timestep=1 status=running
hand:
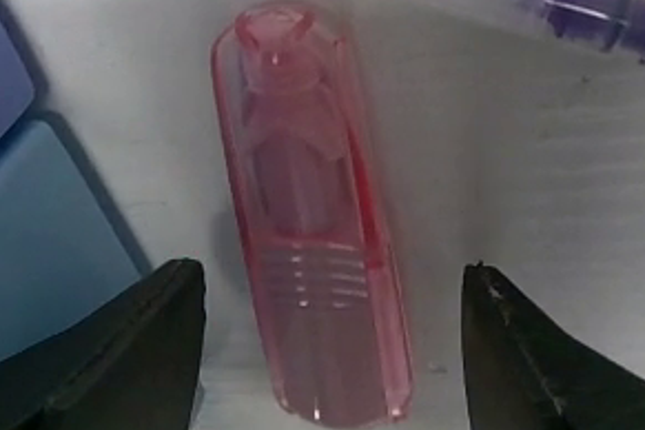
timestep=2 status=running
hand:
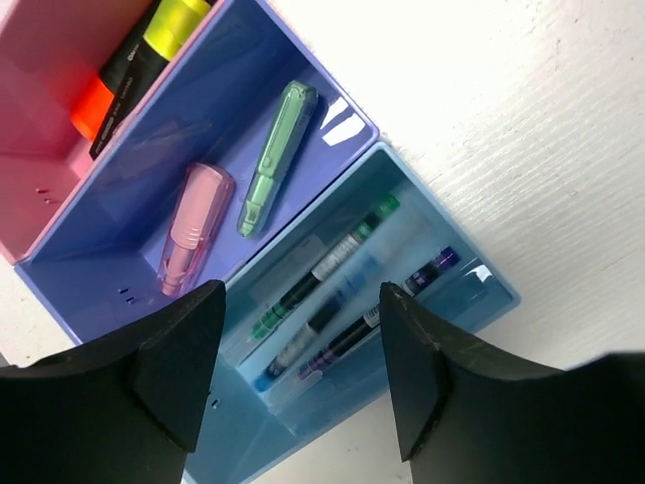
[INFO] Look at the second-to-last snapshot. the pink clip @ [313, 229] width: 2.5 cm
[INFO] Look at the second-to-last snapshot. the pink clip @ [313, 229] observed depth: 14.1 cm
